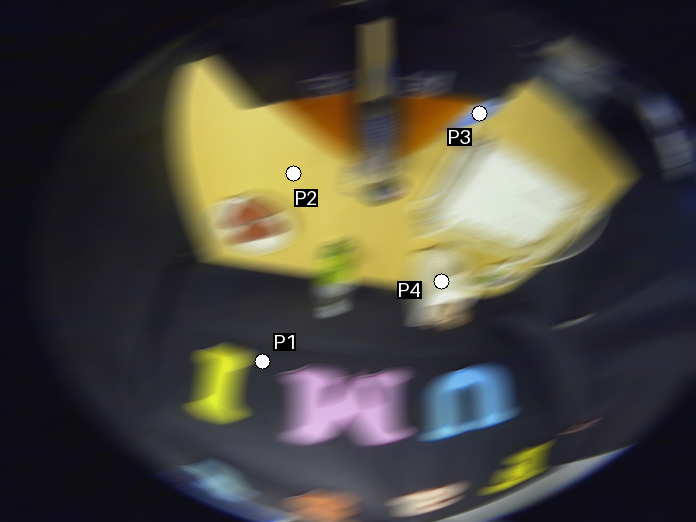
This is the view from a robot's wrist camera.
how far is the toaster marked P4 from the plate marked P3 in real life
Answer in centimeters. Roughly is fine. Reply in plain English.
Just about 42 cm.

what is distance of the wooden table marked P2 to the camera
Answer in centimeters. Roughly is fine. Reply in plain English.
The depth is 42 cm.

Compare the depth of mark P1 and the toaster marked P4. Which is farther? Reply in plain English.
Mark P1 lies farther out.

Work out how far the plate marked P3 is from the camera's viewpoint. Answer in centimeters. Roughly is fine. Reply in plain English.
Approximately 27 cm.

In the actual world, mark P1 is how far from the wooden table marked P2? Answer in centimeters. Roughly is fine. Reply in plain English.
They're about 62 cm apart.

